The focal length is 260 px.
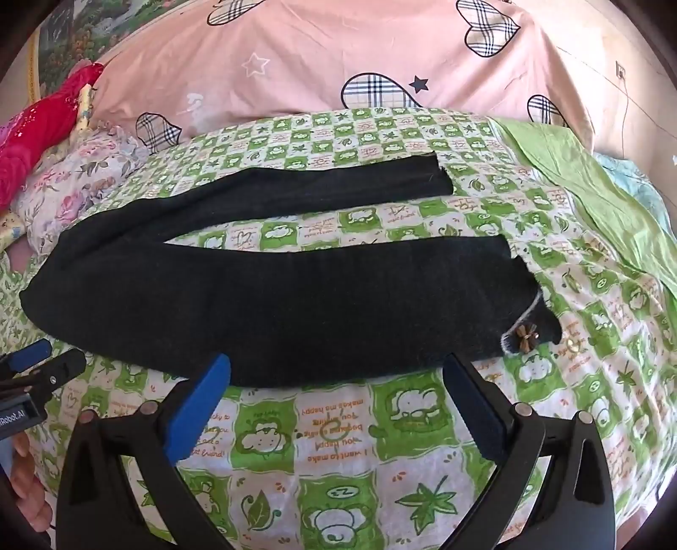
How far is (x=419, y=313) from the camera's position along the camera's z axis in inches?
5.87

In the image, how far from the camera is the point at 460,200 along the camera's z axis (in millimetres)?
254

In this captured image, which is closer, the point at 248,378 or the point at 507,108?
the point at 248,378

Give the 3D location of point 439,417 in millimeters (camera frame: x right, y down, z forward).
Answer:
(51, 67, 108)

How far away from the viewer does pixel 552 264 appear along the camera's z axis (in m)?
0.163

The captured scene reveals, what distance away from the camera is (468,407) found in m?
0.081

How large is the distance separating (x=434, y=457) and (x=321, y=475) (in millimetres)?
54

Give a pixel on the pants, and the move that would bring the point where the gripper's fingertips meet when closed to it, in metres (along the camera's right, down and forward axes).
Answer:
[254,305], offset (-0.058, -0.019, 0.050)

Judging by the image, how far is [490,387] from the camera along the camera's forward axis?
0.076 metres

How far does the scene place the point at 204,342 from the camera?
161 millimetres

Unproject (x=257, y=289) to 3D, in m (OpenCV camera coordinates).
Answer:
(-0.058, 0.006, 0.188)

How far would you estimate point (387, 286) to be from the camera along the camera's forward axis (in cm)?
16.8

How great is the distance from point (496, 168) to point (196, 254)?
0.407 m

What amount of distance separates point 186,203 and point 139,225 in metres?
0.082

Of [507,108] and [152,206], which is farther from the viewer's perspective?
[507,108]

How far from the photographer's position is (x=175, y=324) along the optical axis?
0.567 feet

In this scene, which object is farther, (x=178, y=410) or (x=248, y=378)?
(x=248, y=378)

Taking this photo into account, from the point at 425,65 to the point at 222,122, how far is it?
463 mm

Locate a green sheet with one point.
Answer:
[593, 203]
